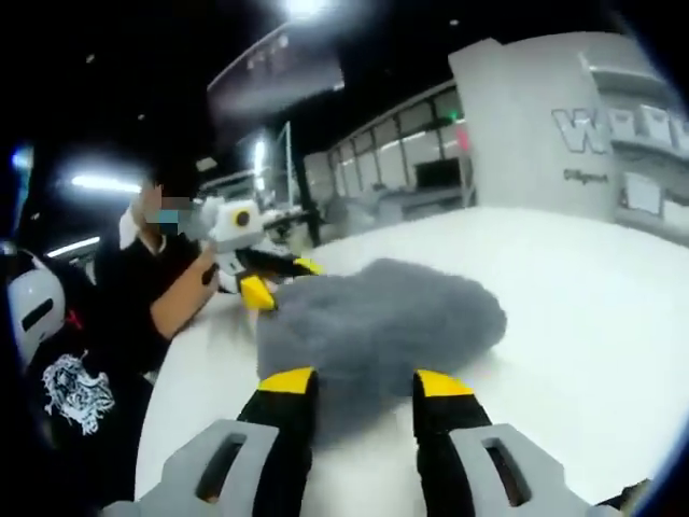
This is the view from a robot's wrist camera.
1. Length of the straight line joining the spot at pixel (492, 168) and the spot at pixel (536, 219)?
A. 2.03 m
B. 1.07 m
A. 2.03 m
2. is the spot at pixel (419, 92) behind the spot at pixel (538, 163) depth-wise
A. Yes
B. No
A. Yes
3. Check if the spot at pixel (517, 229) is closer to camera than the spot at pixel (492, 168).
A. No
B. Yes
B. Yes
